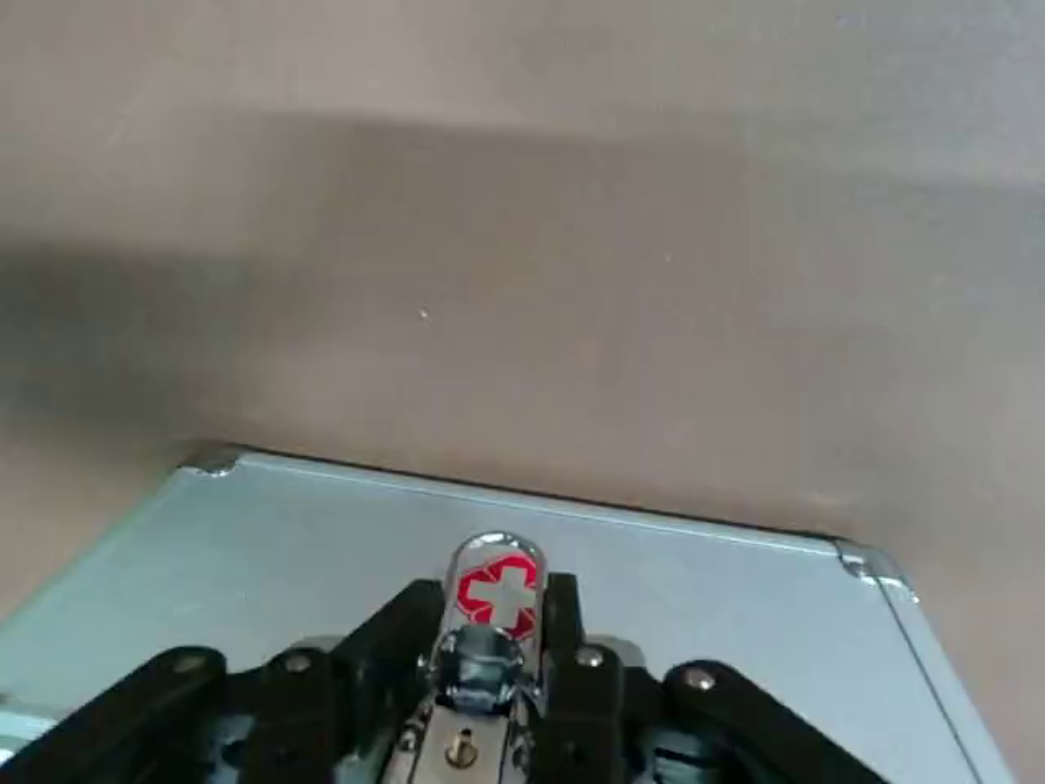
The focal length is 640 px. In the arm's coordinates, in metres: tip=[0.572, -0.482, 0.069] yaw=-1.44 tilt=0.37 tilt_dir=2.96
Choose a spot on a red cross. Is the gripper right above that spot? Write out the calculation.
Red cross: pixel (493, 593)
Where the gripper would land: (491, 606)
Error right in the picture ≈ -0.002 m
Error up in the picture ≈ -0.008 m (measured parallel to the ground, though from here the point appears above the landing spot)
Picture right, in the arm's axes = (cos(yaw), sin(yaw)) = (cos(-1.44), sin(-1.44)) = (0.130, -0.991)
Picture up, in the arm's axes = (-sin(yaw), cos(yaw)) = (0.991, 0.130)
Move = error right × picture right + error up × picture up = -0.002 × (0.130, -0.991) + (-0.008) × (0.991, 0.130) = (-0.008, 0.001) m
Goal = tip + move = (0.572, -0.482) + (-0.008, 0.001) = (0.564, -0.481) m
Distance to move = √((-0.008)² + 0.001²) = 0.008 m
Lined up (within 0.02 m)? 0.008 < 0.02, so yes
